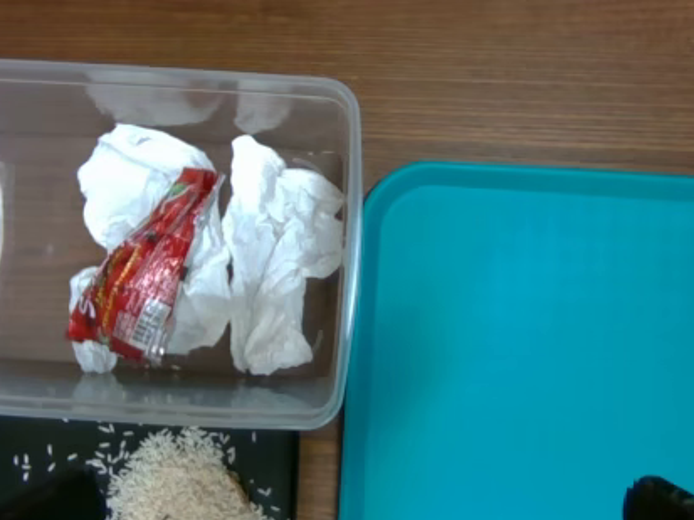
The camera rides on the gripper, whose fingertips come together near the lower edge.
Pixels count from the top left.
Input: Say how far the tool tip is from the teal tray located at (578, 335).
Output: 12.6 inches
